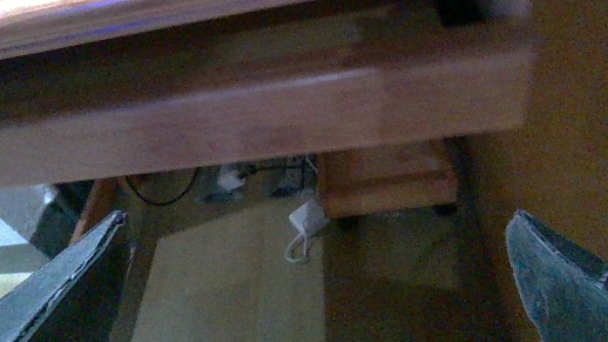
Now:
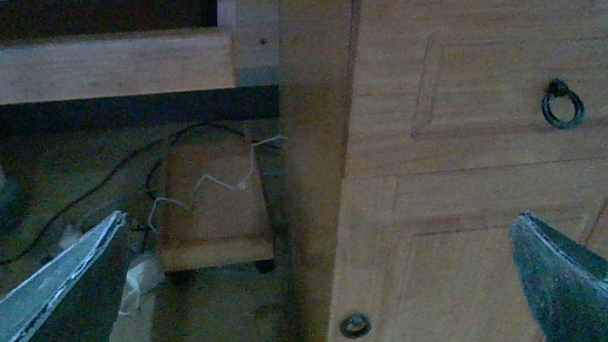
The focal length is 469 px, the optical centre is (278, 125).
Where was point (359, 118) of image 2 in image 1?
out of view
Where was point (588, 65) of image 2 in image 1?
out of view
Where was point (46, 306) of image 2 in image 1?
on the gripper
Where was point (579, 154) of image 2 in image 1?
out of view
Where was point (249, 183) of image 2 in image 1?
hidden
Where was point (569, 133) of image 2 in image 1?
out of view
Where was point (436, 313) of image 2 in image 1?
out of view
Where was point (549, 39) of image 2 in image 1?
out of view
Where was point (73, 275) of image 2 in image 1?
on the gripper
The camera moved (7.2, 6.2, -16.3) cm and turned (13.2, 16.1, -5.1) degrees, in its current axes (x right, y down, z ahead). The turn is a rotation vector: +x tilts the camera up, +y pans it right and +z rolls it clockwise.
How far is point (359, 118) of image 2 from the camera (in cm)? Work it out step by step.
In image 1: out of view, so can't triangulate
Depth ≈ 42.9 cm
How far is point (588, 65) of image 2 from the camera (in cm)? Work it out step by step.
In image 1: out of view, so can't triangulate
Depth ≈ 42.9 cm
